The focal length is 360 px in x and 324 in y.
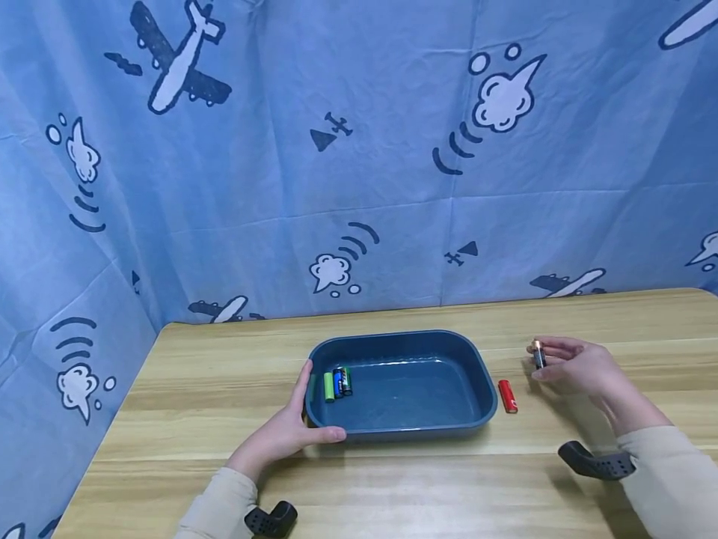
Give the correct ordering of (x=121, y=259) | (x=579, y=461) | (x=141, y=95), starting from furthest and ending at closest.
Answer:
(x=121, y=259) → (x=141, y=95) → (x=579, y=461)

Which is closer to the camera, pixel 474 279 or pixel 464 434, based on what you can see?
pixel 464 434

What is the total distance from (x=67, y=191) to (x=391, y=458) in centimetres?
58.0

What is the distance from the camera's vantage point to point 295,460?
1.548 ft

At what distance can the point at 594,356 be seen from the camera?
0.462 meters

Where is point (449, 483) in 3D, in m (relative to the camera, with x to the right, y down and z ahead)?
(0.107, 0.286, 0.444)

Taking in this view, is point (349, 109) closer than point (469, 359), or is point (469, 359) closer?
point (349, 109)

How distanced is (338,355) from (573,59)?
1.742 feet

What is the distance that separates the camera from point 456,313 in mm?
675

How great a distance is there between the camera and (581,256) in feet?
2.055

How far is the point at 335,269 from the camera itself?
627mm

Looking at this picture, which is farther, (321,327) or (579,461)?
(321,327)

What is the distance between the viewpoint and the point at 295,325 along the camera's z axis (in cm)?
68.4

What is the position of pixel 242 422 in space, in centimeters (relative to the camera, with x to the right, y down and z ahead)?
(-17.6, 25.6, 52.4)

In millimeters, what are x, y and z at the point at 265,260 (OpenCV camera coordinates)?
(-162, -17, 605)

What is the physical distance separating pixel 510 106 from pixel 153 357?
71.4 cm

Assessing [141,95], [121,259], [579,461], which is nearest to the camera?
[579,461]

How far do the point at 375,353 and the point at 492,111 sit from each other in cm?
41.5

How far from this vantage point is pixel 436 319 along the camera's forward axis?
0.654m

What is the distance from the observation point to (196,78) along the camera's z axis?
42.9 cm

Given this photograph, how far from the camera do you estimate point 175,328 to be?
2.265ft

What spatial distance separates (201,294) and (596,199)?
26.17 inches

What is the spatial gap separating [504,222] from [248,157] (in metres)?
0.404
